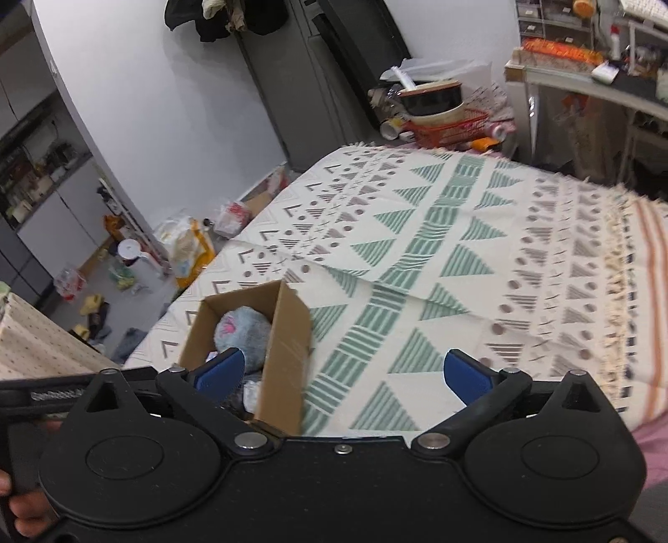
Okay, how far behind the point at (517, 82) does the point at (164, 279) sit? No need to be exact. ~39 inches.
How much farther away does the point at (476, 175) sit than the point at (454, 286)? No need to be exact. ~6 inches.
Which is nearer in depth, the point at (243, 101) or the point at (411, 328)? The point at (411, 328).
